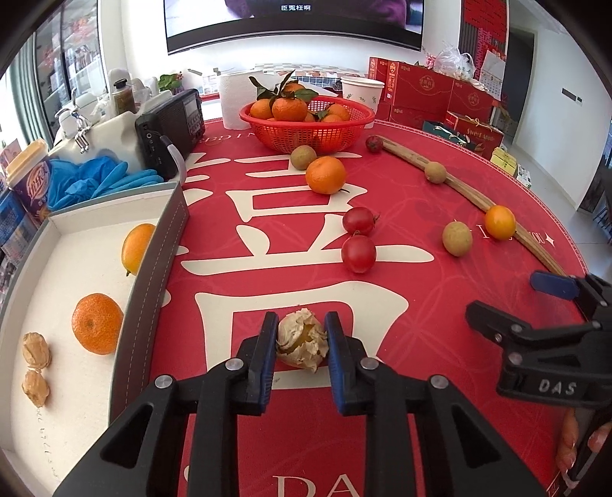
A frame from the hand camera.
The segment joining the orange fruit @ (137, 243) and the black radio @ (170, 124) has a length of 17.2 cm.
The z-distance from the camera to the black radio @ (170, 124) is 20.8 cm.
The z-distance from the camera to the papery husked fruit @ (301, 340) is 9.7 cm.
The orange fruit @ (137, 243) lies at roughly 12.7 cm from the camera.
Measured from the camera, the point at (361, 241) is 14.4 cm away.
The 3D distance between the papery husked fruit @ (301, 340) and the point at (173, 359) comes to 8.0 cm.
